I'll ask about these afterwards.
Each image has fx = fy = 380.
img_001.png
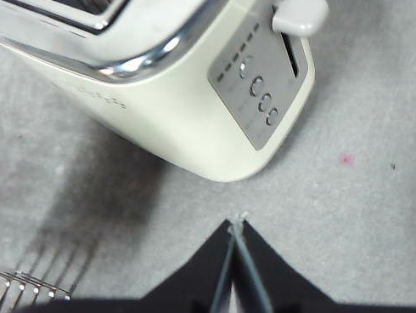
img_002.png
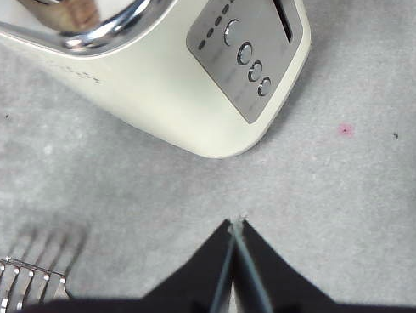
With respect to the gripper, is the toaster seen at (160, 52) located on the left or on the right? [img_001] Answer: Left.
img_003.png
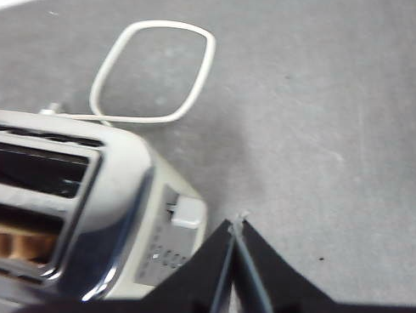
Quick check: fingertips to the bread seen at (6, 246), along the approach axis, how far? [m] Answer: 0.120 m.
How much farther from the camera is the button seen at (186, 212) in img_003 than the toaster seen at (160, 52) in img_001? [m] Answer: 0.145 m.
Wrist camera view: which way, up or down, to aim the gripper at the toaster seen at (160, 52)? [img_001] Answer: Up.
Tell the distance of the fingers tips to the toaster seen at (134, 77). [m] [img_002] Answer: 0.102 m.
